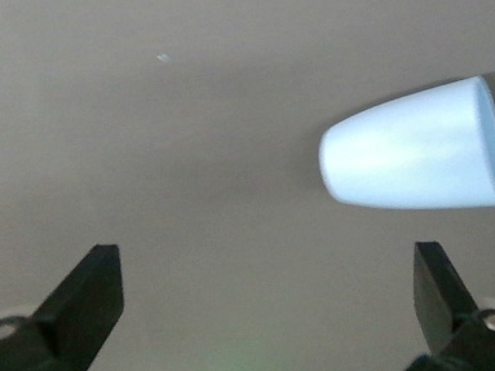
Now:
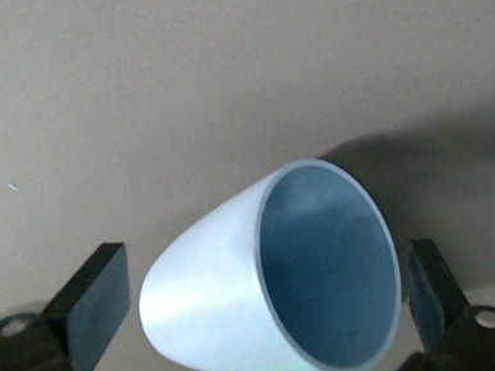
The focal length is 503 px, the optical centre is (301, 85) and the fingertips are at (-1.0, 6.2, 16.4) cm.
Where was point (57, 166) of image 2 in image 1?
[222, 50]
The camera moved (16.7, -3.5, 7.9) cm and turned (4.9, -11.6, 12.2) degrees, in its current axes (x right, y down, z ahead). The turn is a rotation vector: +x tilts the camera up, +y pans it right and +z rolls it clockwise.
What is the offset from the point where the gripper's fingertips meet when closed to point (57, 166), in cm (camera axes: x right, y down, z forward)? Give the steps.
Same point in image 1: (222, 50)
Lens distortion: small
Without the rotation = (222, 50) rotated by (-4.9, 11.6, -12.2) degrees = (323, 100)
Shift in x = 323 - 57 = 266 px
Pixels from centre = 323 - 301 = 22 px
Depth = (focal length * move right - pixels from centre * move ahead) / shift = (503 * 16.7 - 22 * 7.9) / 266 = (8400.1 - 173.8) / 266 = 8226.3 / 266 = 30.9 cm
Right of the camera = (x - centre x) * depth / focal length = (57 - 301) * 30.9 / 503 = -15.0 cm
Down from the camera = (y - centre y) * depth / focal length = (166 - 85) * 30.9 / 503 = 5.0 cm
From the fingertips = (right, down, depth) - fingertips = (-15.0, 5.0, 30.9) - (-1.0, 6.2, 16.4) = (-14.0, -1.2, 14.5) cm
Between the fingers? no
